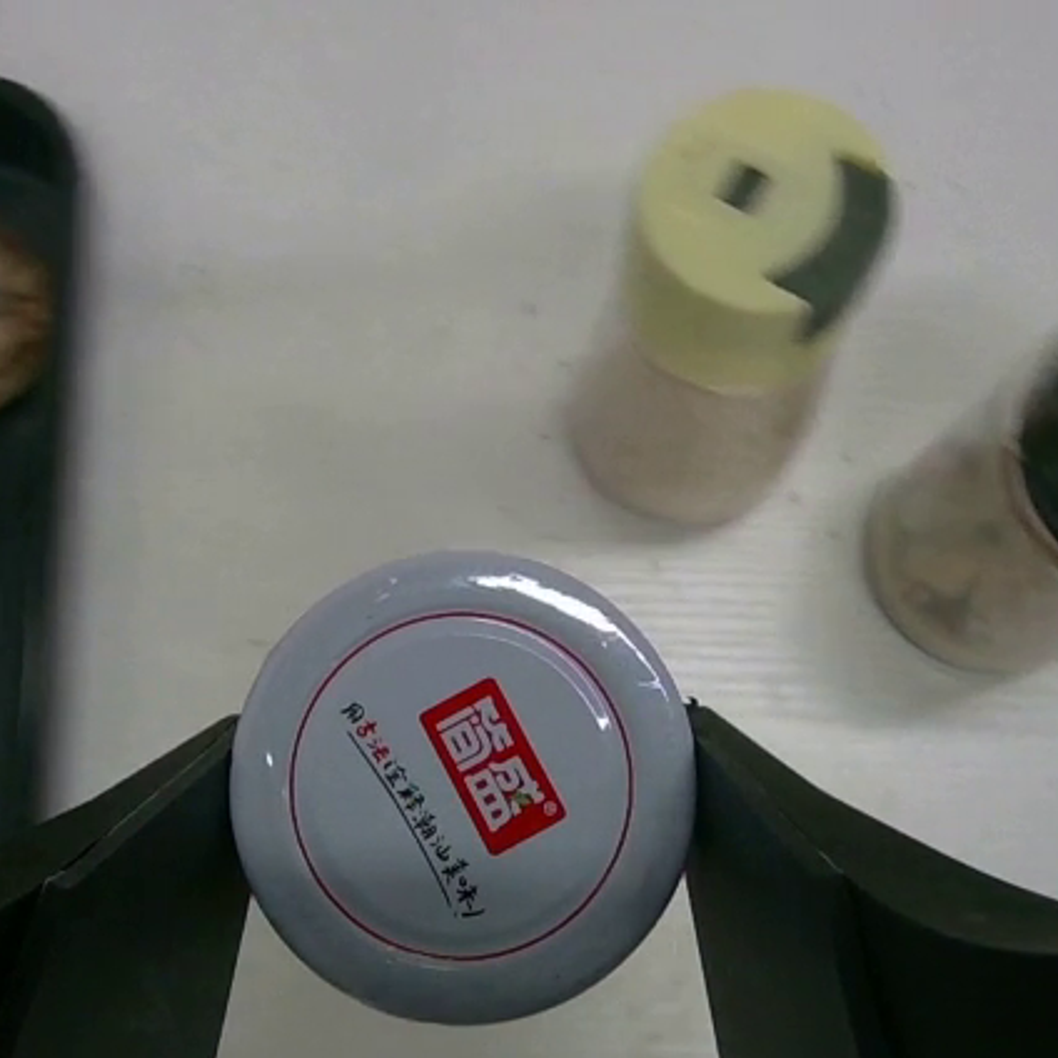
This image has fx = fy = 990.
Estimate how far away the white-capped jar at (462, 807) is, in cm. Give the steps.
Real size: about 6.0 cm
Edges: (462, 555), (462, 1021)
Apparent size = 1021 - 555 = 466 px
Distance from the camera = focal length * real size / apparent size = 990 * 6.0 / 466 = 12.7 cm
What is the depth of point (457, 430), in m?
0.28
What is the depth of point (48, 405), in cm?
26.7
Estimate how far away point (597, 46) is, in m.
0.31
